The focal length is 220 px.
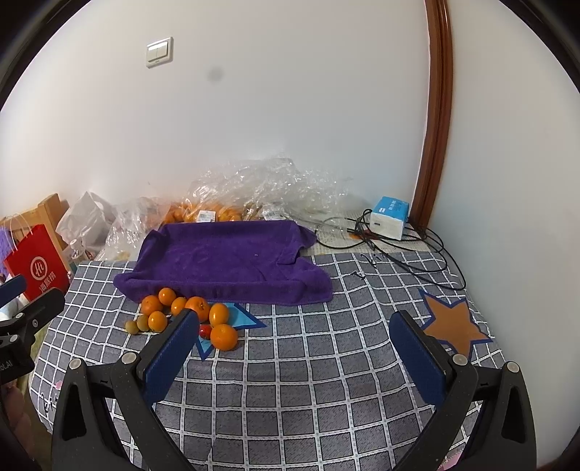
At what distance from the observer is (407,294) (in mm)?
373

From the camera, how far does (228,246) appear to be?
48.0 centimetres

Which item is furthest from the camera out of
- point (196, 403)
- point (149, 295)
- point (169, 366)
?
point (149, 295)

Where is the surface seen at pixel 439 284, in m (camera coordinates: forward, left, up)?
(0.390, -0.301, -0.079)

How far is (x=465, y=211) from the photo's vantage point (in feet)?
1.472

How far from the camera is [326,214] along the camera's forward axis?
58.3cm

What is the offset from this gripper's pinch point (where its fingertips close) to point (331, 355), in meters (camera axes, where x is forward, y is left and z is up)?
(0.156, -0.051, -0.116)

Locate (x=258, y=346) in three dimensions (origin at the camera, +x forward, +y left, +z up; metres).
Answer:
(0.296, 0.051, -0.142)

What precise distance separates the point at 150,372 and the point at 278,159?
59.5 cm

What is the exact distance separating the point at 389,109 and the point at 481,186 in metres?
0.324

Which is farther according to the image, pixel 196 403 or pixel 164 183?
pixel 164 183

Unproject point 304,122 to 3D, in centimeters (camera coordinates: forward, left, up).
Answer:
(52.7, -2.6, 33.0)

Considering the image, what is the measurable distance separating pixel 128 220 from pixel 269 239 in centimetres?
39.0

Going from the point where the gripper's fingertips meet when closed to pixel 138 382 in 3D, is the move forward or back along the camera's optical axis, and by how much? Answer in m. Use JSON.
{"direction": "back", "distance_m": 0.076}

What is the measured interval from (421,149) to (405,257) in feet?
1.195

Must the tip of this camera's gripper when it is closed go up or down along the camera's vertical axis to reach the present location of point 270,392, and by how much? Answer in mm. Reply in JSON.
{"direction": "down", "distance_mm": 145}

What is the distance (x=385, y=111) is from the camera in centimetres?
50.3

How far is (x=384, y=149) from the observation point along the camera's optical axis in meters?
0.569

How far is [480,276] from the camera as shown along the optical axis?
38.9cm

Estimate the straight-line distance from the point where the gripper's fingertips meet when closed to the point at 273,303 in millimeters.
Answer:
240

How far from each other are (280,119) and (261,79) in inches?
4.95

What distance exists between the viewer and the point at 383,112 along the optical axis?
19.97 inches

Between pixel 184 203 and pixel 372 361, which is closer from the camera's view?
pixel 372 361

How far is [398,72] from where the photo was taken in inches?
16.99

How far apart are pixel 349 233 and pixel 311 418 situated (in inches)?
17.16

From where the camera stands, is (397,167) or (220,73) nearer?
(220,73)

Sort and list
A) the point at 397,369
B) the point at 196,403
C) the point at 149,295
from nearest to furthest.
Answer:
1. the point at 196,403
2. the point at 397,369
3. the point at 149,295
